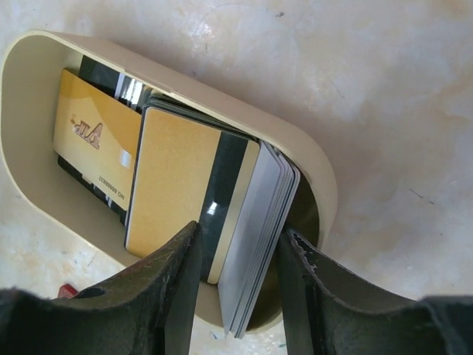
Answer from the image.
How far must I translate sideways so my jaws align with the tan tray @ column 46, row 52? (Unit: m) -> left: 0.107 meters
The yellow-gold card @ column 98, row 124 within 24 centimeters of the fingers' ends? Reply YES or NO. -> YES
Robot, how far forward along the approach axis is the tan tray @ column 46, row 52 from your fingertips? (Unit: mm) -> 91 millimeters
